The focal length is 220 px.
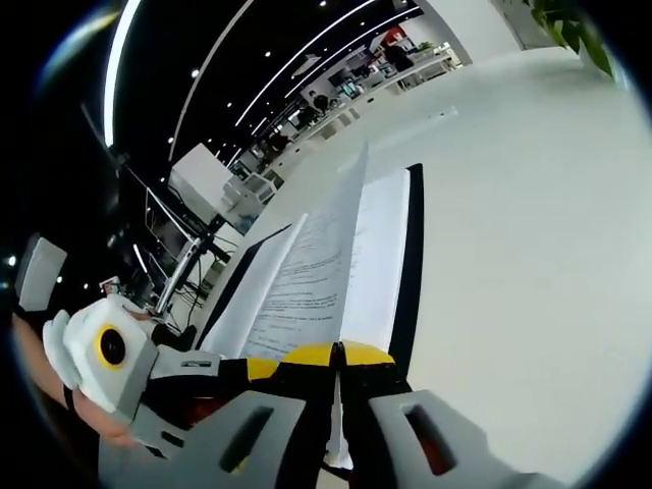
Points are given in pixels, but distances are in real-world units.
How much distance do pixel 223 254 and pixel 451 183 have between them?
2.640ft

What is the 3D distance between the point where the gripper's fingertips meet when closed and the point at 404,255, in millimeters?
88

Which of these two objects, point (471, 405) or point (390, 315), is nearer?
point (471, 405)

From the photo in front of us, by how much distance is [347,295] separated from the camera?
0.564ft

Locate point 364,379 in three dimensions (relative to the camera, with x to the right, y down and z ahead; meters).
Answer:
(0.011, 0.051, 0.073)

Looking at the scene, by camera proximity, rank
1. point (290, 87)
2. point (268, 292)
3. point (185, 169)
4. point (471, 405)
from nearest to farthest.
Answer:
point (471, 405) < point (268, 292) < point (185, 169) < point (290, 87)

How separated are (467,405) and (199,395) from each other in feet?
0.548

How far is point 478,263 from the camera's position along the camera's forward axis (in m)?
0.119

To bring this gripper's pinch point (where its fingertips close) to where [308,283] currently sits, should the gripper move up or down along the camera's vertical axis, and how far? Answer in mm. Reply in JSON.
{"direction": "up", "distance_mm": 26}

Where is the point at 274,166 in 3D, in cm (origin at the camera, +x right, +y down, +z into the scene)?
(-87.2, -120.0, 286.3)

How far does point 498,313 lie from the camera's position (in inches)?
3.55

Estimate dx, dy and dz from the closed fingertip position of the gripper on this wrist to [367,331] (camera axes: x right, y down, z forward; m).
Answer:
(0.018, -0.007, 0.011)

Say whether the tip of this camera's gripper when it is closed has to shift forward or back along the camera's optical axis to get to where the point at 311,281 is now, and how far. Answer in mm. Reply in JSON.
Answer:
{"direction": "forward", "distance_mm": 94}

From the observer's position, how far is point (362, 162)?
0.366m

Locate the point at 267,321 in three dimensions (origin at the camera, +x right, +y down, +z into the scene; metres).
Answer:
(-0.076, 0.081, 0.226)

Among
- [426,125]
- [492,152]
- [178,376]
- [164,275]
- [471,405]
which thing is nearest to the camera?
[471,405]

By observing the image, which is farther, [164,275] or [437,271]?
[164,275]

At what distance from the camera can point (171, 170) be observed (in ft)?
10.827

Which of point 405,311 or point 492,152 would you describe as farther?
point 492,152

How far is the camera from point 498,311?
0.091m

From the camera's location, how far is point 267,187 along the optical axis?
3115 millimetres

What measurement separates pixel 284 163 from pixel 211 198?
2045 mm

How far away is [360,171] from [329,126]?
276.8cm

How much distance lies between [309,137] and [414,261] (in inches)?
106.64

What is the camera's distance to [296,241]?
315 mm

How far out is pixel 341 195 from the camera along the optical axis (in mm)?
326

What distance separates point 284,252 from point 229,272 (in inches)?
12.70
